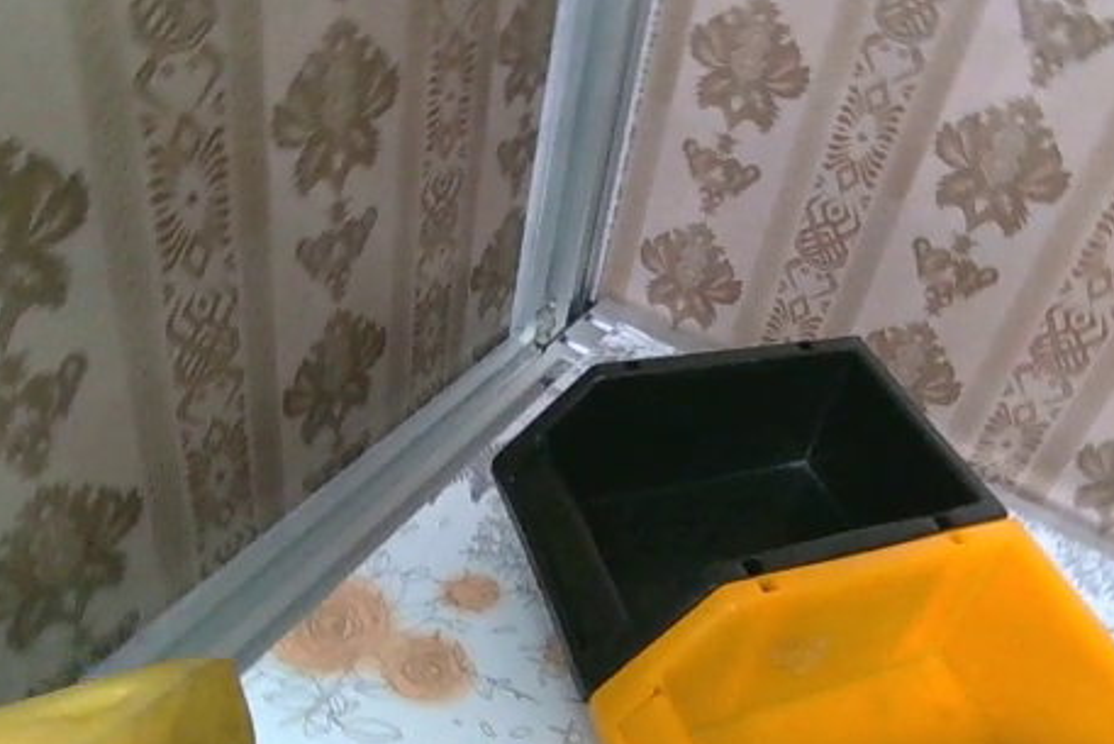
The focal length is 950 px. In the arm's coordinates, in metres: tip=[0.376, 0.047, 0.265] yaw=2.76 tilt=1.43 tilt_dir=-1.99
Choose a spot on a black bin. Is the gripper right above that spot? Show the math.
Black bin: at (742, 481)
Spot straight below the gripper: below the picture
Offset right in the picture: about 0.075 m
Offset up in the picture: about 0.304 m
Picture right, in the arm's axes = (cos(yaw), sin(yaw)) = (cos(2.76), sin(2.76)) = (-0.928, 0.372)
Picture up, in the arm's axes = (-sin(yaw), cos(yaw)) = (-0.372, -0.928)
Move = offset right * picture right + offset up * picture up = 0.075 * (-0.928, 0.372) + 0.304 * (-0.372, -0.928) = (-0.183, -0.254) m
Goal = tip + move = (0.376, 0.047) + (-0.183, -0.254) = (0.193, -0.207) m
Length of the move = sqrt((-0.183)^2 + (-0.254)^2) = 0.313 m
Lined up (within 0.02 m)? 0.313 >= 0.02, so no
